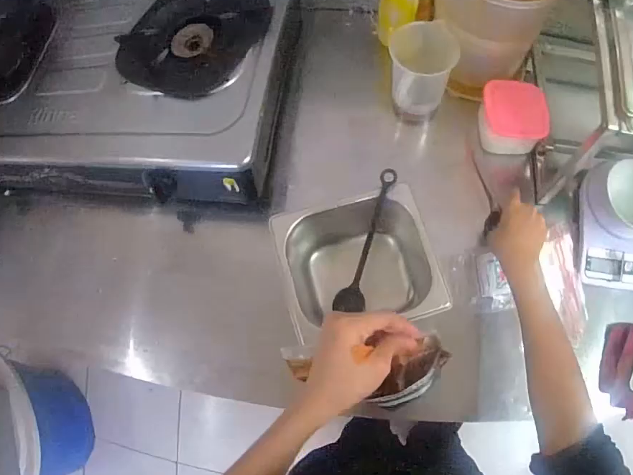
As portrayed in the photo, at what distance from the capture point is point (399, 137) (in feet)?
2.350

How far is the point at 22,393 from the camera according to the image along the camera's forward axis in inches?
38.40

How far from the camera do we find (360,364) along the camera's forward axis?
13.38 inches

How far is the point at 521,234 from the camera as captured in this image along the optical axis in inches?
18.79

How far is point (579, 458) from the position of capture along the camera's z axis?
29.7 centimetres

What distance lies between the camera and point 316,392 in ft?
1.138

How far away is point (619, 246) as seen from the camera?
52.1cm

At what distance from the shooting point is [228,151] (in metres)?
0.545

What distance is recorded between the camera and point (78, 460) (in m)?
1.281
